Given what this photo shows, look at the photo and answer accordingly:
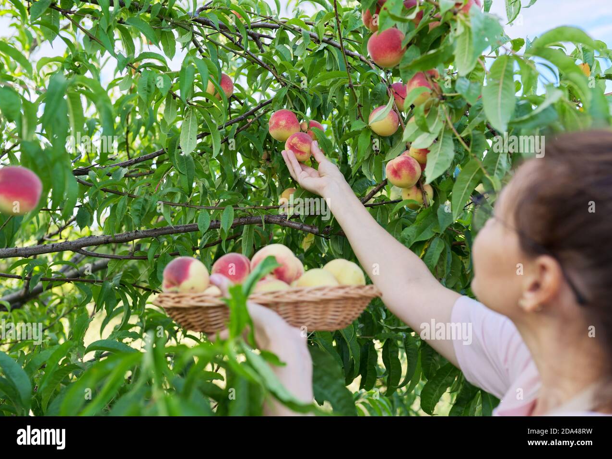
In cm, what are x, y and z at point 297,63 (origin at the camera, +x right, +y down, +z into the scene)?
(-3, -58, 189)

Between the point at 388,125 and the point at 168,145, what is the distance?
26.5 inches

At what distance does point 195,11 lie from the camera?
166 cm

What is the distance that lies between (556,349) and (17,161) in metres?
1.59

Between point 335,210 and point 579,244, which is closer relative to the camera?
point 579,244

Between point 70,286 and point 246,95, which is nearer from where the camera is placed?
point 246,95

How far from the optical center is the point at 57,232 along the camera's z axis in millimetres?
2195

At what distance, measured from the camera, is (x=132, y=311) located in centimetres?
203

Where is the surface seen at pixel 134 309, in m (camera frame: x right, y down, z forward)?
(-0.61, 0.28, 1.90)

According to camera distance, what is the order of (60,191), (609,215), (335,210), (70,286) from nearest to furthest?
(609,215)
(60,191)
(335,210)
(70,286)

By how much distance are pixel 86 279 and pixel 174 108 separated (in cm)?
66

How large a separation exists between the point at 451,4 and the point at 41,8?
1050 mm

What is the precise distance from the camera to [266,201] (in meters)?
2.16

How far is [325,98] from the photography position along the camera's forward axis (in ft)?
6.10

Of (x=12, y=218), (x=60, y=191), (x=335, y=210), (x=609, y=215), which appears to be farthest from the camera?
(x=12, y=218)

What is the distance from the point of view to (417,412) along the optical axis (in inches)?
111

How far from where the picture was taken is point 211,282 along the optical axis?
2.86ft

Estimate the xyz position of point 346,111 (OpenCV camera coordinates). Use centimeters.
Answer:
(13, -40, 179)

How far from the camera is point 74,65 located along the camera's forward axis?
1.51 m

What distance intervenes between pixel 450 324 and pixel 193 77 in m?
0.88

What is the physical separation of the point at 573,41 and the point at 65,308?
2.53 meters

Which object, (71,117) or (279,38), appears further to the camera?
(279,38)

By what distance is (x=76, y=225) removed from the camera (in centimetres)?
200
